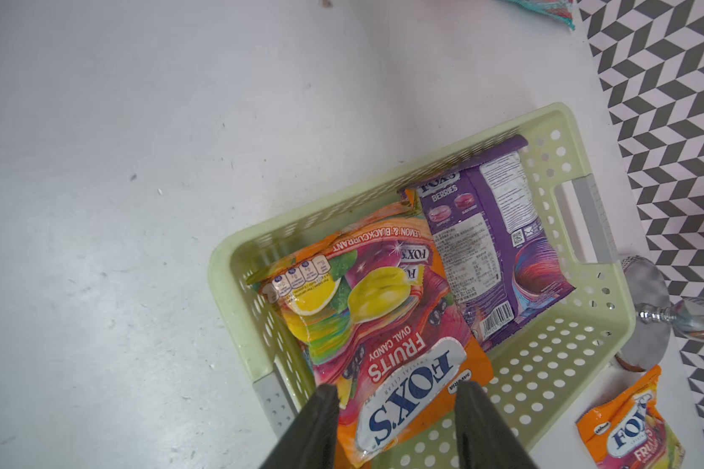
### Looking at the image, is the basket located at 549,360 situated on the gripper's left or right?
Right.

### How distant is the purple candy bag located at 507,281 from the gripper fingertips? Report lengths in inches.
About 7.2 in.

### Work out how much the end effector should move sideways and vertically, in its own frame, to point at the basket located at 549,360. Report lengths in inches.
Right by 5.8 in / down by 4.9 in.

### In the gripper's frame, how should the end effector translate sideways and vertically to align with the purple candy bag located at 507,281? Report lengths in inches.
Right by 4.1 in / down by 2.3 in.

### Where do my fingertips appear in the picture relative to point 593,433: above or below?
Above.

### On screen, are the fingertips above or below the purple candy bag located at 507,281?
Below.

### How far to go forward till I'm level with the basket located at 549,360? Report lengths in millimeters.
About 120 mm.

